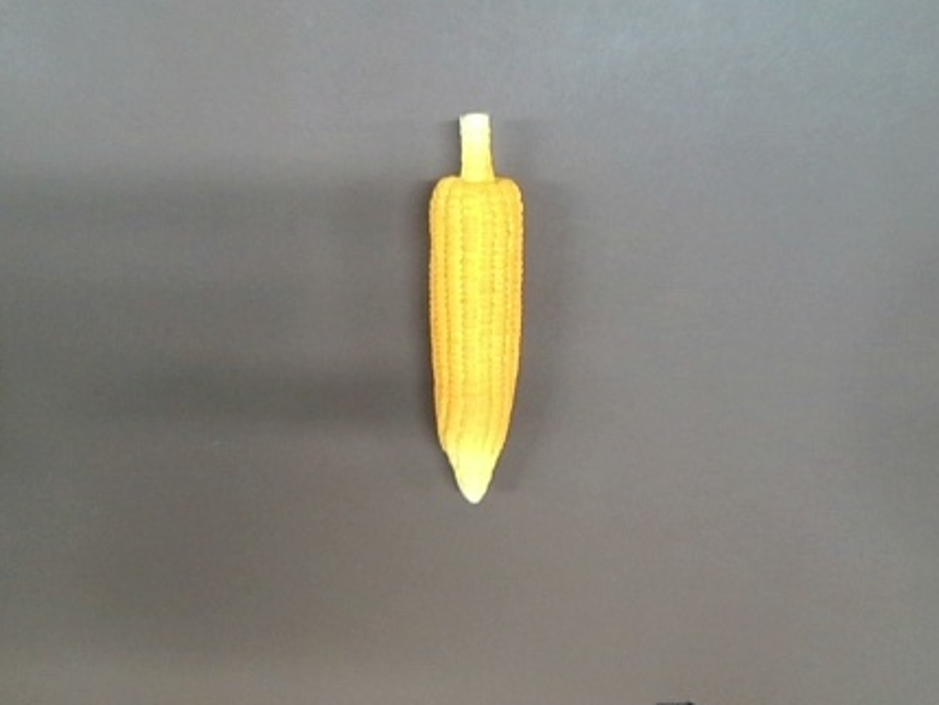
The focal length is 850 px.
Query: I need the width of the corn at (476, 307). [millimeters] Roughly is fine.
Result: 49 mm
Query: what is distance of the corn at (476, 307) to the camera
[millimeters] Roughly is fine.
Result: 433 mm
